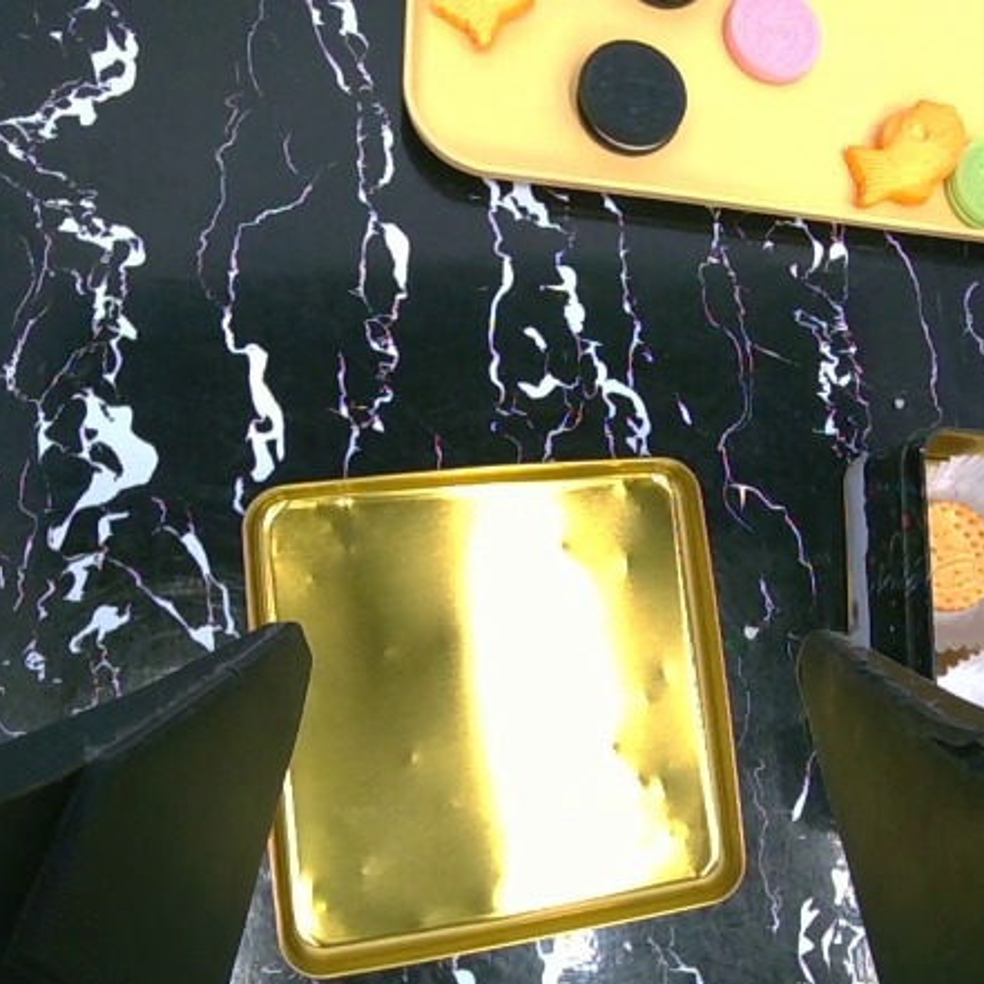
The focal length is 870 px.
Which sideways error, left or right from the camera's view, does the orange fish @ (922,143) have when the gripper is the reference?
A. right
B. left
A

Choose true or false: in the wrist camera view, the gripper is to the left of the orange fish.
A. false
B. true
B

